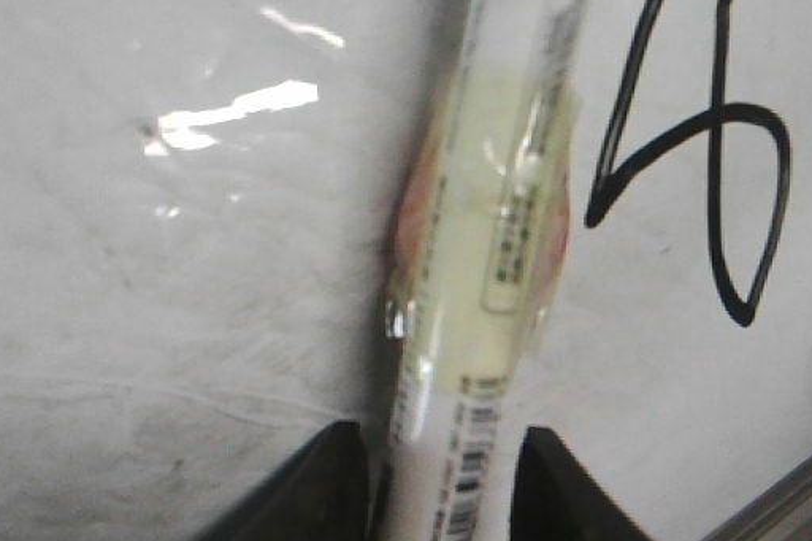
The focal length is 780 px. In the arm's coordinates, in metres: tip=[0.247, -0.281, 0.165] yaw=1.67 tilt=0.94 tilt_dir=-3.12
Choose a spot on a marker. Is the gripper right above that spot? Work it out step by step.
Marker: pixel (484, 294)
Going straight down, the gripper lands at: (436, 482)
Offset right in the picture: about 0.002 m
Offset up in the picture: about 0.016 m
Picture right, in the arm's axes = (cos(yaw), sin(yaw)) = (cos(1.67), sin(1.67)) = (-0.099, 0.995)
Picture up, in the arm's axes = (-sin(yaw), cos(yaw)) = (-0.995, -0.099)
Move = offset right * picture right + offset up * picture up = 0.002 * (-0.099, 0.995) + 0.016 * (-0.995, -0.099) = (-0.016, 0.000) m
Goal = tip + move = (0.247, -0.281) + (-0.016, 0.000) = (0.231, -0.281) m
Distance to move = sqrt((-0.016)^2 + 0.000^2) = 0.016 m
Lined up (within 0.02 m)? 0.016 < 0.02, so yes
